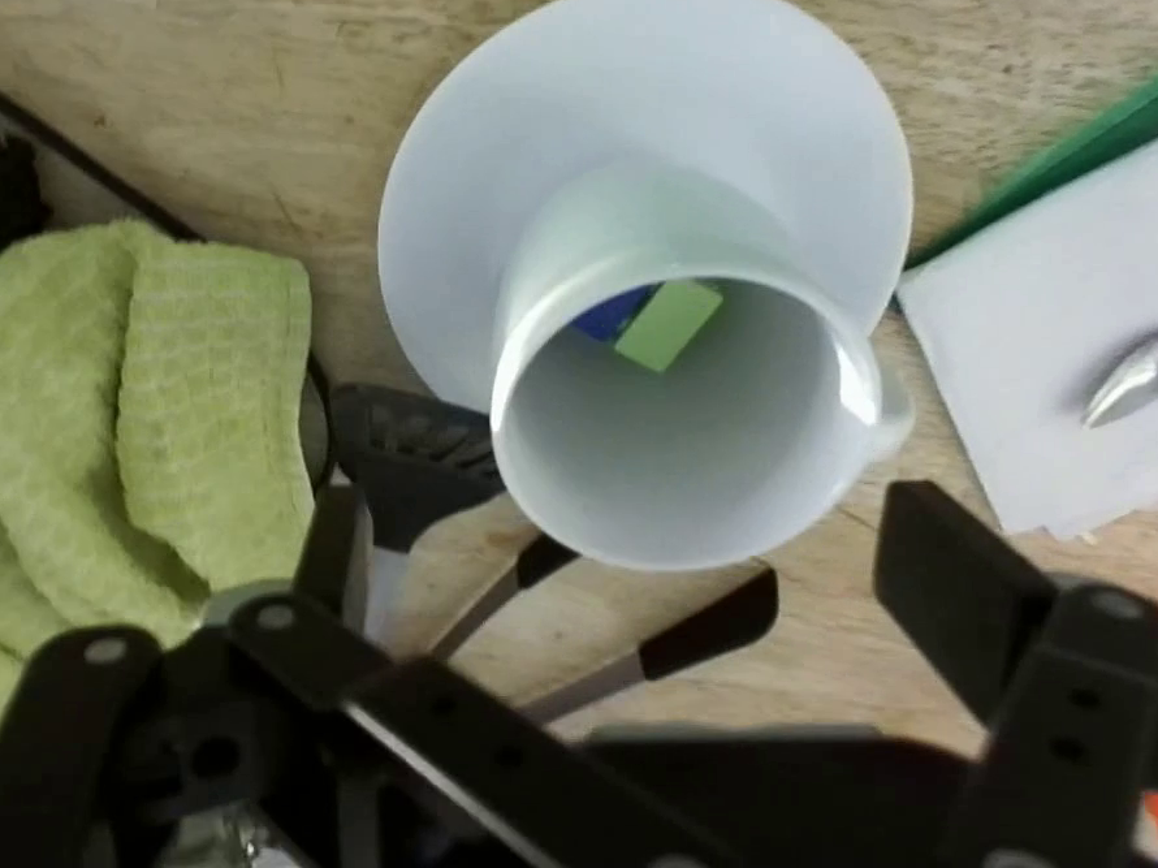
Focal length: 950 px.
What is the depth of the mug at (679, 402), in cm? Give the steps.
Physical size ≈ 12.3 cm
Opposite edges: (537, 214), (784, 542)
Size in pixels = sqrt((784 - 537)^2 + (542 - 214)^2) = 411 px
Distance = focal length * physical size / size in pixels = 950 * 12.3 / 411 = 28.4 cm
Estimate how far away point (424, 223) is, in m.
0.31
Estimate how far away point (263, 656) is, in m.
0.11
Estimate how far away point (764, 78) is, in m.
0.28
